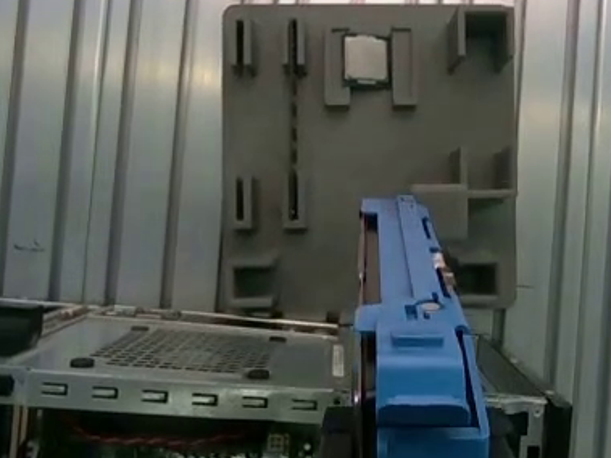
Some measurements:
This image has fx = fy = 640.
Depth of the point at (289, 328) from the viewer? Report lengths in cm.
44.0

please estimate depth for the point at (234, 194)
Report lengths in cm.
43.6

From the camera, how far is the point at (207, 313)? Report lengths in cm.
45.4

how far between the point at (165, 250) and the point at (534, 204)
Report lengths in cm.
26.8

